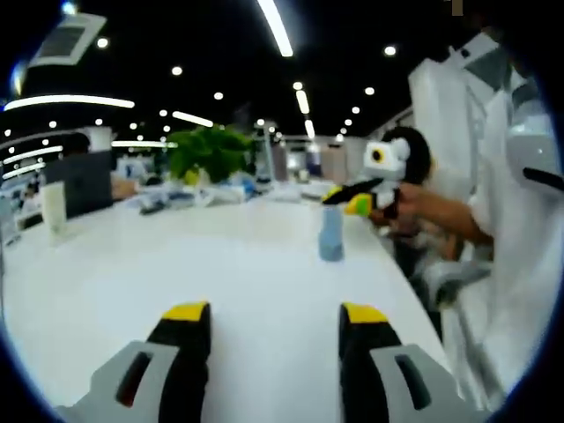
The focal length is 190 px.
The difference in camera distance, the potted plant seen at (x=210, y=152) minus the punch seen at (x=331, y=233), is 275 mm.
The difference in camera distance, the spot at pixel (x=218, y=185) minus the spot at pixel (x=298, y=315), is 441 mm.
The difference in camera distance, the spot at pixel (x=302, y=133) minus the spot at pixel (x=281, y=207), is 5458 mm.
The difference in camera distance, the spot at pixel (x=226, y=265) minus the spot at pixel (x=147, y=314), is 92 mm.
